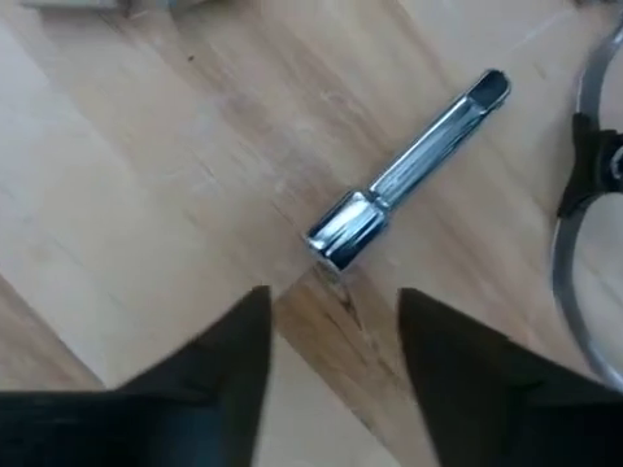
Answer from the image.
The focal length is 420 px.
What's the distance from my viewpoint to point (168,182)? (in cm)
12.9 centimeters.
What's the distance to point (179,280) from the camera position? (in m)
0.132 meters.
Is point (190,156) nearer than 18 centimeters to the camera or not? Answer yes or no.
Yes.
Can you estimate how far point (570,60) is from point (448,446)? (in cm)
13.2 centimeters.
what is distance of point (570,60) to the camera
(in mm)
143 millimeters.
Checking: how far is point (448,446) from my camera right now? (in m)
0.080 meters.
